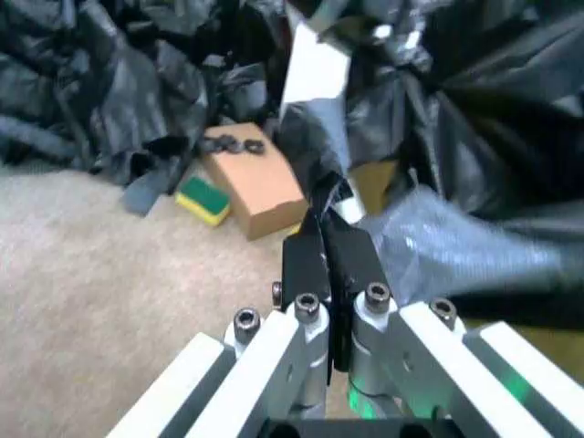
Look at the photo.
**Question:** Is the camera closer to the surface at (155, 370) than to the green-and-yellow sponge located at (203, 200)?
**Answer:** Yes.

